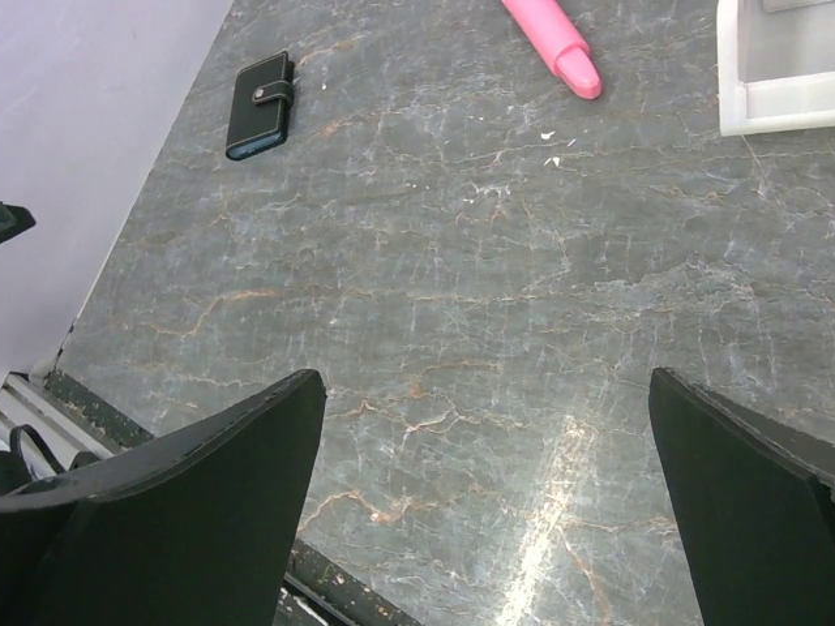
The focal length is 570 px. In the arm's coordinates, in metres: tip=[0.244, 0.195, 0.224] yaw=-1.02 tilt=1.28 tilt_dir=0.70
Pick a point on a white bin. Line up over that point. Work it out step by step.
White bin: pixel (833, 42)
Going straight down, the gripper lands at: (647, 458)
Error right in the picture ≈ 0.140 m
Error up in the picture ≈ 0.245 m
Picture right, in the arm's axes = (cos(yaw), sin(yaw)) = (cos(-1.02), sin(-1.02)) = (0.523, -0.852)
Picture up, in the arm's axes = (-sin(yaw), cos(yaw)) = (0.852, 0.523)
Move = error right · picture right + error up · picture up = 0.140 · (0.523, -0.852) + 0.245 · (0.852, 0.523) = (0.282, 0.009) m
Goal = tip + move = (0.244, 0.195) + (0.282, 0.009) = (0.526, 0.204) m
Length of the move = √(0.282² + 0.009²) = 0.282 m
Already lined up (within 0.02 m)? 0.282 ≥ 0.02, so no
